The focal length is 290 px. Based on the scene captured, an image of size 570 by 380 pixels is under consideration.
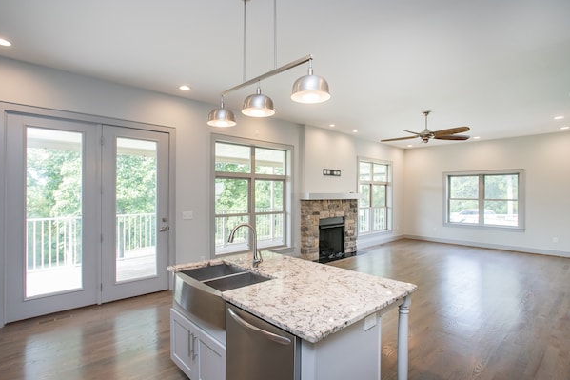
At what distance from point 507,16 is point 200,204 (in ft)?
14.0

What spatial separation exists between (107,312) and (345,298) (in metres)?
3.24

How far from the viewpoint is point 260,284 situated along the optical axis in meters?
1.96

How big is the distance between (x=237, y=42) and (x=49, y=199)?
2.84 m

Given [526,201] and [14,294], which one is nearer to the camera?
[14,294]

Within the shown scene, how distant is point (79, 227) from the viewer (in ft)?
12.1

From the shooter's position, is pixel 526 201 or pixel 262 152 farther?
pixel 526 201

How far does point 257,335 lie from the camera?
59.0 inches

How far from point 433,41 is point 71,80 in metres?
4.10

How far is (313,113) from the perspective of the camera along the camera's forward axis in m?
5.41

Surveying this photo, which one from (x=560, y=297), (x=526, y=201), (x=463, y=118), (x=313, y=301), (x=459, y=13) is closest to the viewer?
(x=313, y=301)

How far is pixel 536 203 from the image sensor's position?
7.00m

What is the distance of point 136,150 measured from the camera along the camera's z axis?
4.14 metres

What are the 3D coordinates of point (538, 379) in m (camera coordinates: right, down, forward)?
(2.02, 1.51, 2.32)

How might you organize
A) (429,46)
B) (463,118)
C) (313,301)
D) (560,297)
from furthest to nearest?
1. (463,118)
2. (560,297)
3. (429,46)
4. (313,301)

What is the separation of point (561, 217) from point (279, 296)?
26.5ft

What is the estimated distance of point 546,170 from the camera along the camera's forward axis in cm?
683

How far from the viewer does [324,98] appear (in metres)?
1.93

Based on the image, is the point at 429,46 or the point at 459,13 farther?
the point at 429,46

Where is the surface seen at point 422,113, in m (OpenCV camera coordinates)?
(2.50, -1.39, 5.29)

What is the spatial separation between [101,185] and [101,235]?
2.13 ft

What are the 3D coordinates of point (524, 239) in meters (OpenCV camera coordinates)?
(5.96, 1.23, 7.20)

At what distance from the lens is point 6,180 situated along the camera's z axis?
3.21 m
